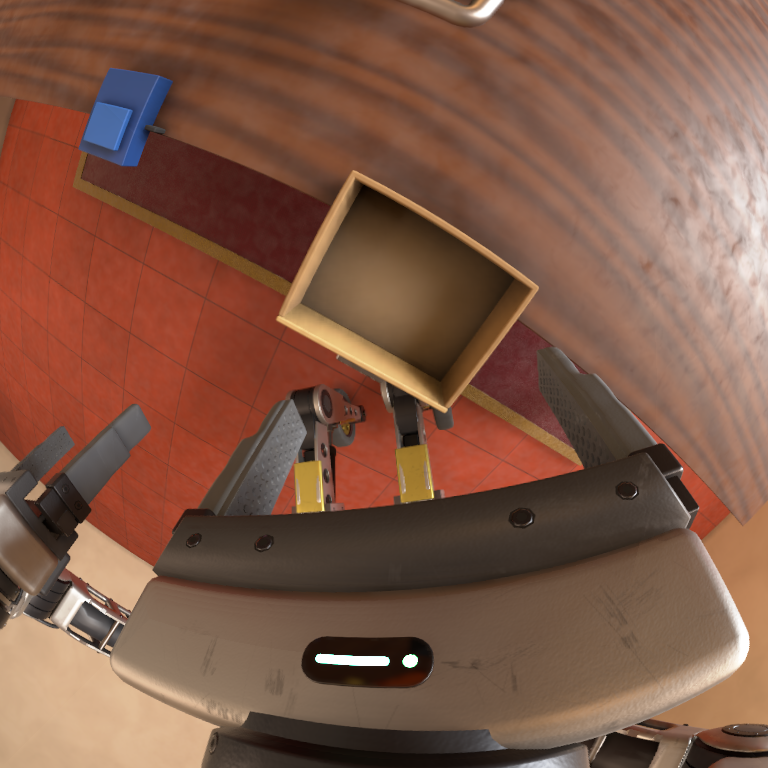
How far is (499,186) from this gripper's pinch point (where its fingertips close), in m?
0.24

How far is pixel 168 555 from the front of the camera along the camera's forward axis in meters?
0.06

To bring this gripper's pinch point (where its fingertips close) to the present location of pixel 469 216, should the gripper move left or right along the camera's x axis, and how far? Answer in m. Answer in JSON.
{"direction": "right", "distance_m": 0.067}

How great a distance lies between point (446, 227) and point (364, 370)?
0.15 meters

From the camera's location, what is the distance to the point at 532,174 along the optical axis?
26.6 centimetres

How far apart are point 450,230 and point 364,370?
0.492 feet

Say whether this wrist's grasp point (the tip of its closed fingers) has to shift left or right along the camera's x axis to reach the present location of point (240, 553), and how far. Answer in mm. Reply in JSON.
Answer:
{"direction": "left", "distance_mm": 43}

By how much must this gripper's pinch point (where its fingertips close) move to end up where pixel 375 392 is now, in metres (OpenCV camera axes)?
(-0.045, 0.027, 1.134)

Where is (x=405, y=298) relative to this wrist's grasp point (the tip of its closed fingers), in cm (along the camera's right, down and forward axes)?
(0.7, -8.7, 17.6)

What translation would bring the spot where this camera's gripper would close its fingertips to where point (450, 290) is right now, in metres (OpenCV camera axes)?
(0.050, -0.094, 0.168)

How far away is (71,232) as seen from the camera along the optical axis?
1030 millimetres

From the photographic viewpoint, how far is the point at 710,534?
1.62m

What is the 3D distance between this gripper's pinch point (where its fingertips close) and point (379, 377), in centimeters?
17.9

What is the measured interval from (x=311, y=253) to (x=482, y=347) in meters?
0.17

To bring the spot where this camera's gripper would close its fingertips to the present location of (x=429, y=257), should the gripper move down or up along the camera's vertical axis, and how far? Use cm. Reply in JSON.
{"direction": "up", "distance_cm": 12.3}

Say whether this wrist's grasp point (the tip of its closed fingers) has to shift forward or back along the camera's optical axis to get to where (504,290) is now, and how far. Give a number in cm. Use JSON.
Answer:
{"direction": "forward", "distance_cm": 16.3}

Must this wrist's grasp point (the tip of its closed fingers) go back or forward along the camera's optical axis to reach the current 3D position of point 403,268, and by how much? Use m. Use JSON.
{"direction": "forward", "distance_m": 0.162}

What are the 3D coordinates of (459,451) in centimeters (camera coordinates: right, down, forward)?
(31.0, 27.7, 138.4)

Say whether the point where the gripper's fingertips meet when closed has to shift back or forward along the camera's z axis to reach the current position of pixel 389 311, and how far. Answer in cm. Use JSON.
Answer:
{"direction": "forward", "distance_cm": 18.3}

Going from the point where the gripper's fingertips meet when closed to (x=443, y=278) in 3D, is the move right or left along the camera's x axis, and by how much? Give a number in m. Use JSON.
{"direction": "right", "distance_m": 0.043}
